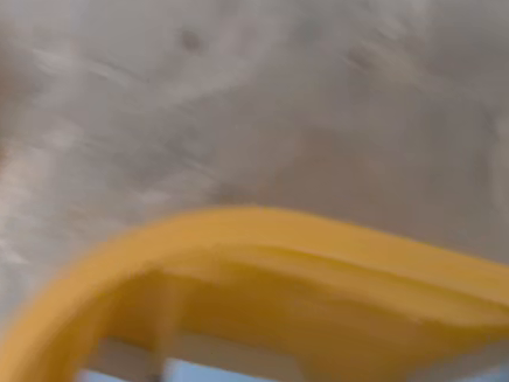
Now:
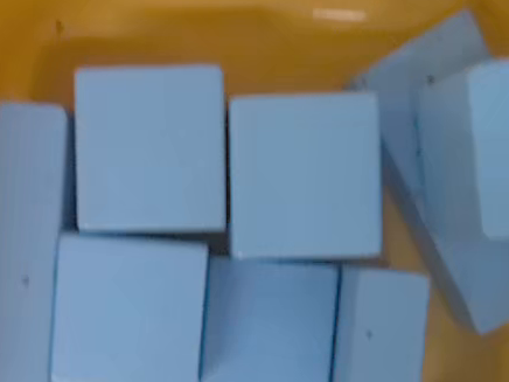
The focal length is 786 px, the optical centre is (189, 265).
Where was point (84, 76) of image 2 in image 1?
[176, 366]
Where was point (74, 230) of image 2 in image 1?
out of view
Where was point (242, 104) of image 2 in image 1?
out of view
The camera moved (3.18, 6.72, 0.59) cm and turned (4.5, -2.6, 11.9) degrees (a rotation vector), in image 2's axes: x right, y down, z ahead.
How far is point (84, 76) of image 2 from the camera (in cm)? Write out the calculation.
In image 1: (176, 366)
Lens distortion: small, but non-square pixels can throw off triangulation
Estimated depth ≈ 15.7 cm
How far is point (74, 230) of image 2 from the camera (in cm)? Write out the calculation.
In image 1: out of view, so can't triangulate
Estimated depth ≈ 16.1 cm
